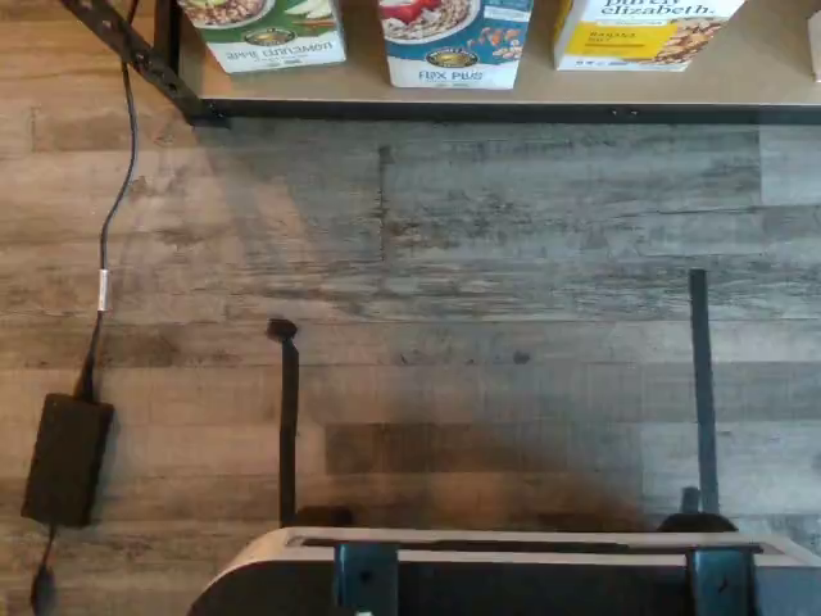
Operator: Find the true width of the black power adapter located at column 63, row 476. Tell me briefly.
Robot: The black power adapter located at column 63, row 476: about 7.6 centimeters.
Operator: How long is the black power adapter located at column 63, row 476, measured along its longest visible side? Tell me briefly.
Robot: close to 14.1 centimeters
